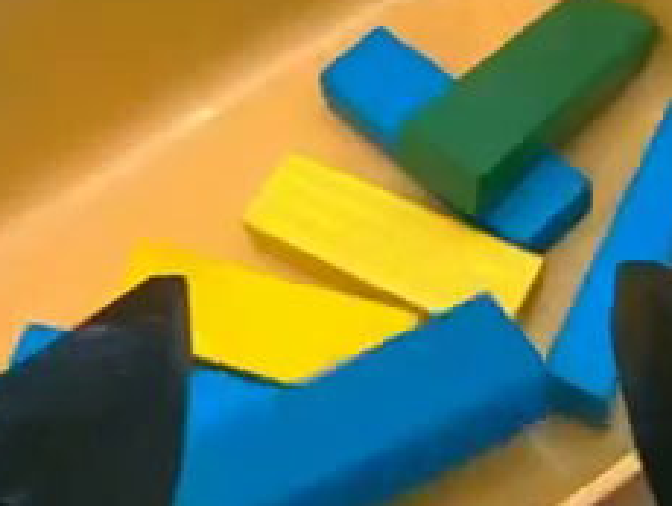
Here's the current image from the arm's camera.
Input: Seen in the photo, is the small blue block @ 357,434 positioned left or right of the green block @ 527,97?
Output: left
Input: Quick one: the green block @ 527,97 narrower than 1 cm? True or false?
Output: false
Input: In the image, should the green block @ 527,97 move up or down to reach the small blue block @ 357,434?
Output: down
